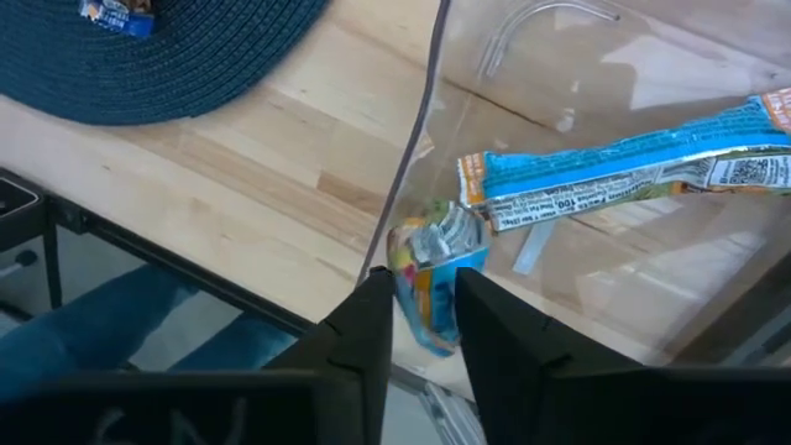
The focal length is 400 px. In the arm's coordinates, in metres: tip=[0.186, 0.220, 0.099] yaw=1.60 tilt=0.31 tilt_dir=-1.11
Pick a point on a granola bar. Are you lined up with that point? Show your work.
Granola bar: pixel (425, 303)
Going straight down, the gripper lands at: (432, 287)
Error right in the picture ≈ 0.000 m
Error up in the picture ≈ -0.001 m
Picture right, in the arm's axes = (cos(yaw), sin(yaw)) = (cos(1.60), sin(1.60)) = (-0.029, 1.000)
Picture up, in the arm's axes = (-sin(yaw), cos(yaw)) = (-1.000, -0.029)
Move = error right · picture right + error up · picture up = 0.000 · (-0.029, 1.000) + (-0.001) · (-1.000, -0.029) = (0.001, 0.000) m
New position = tip + move = (0.186, 0.220) + (0.001, 0.000) = (0.187, 0.220) m
Distance to move = √(0.001² + 0.000²) = 0.001 m
Lined up (within 0.02 m)? 0.001 < 0.02, so yes
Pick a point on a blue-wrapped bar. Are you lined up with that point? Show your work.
Blue-wrapped bar: pixel (630, 173)
Going straight down, the gripper lands at: (432, 287)
Error right in the picture ≈ 0.062 m
Error up in the picture ≈ 0.010 m
Picture right, in the arm's axes = (cos(yaw), sin(yaw)) = (cos(1.60), sin(1.60)) = (-0.029, 1.000)
Picture up, in the arm's axes = (-sin(yaw), cos(yaw)) = (-1.000, -0.029)
Move = error right · picture right + error up · picture up = 0.062 · (-0.029, 1.000) + 0.010 · (-1.000, -0.029) = (-0.012, 0.062) m
New position = tip + move = (0.186, 0.220) + (-0.012, 0.062) = (0.174, 0.282) m
Distance to move = √((-0.012)² + 0.062²) = 0.063 m
Lined up (within 0.02 m)? 0.063 ≥ 0.02, so no
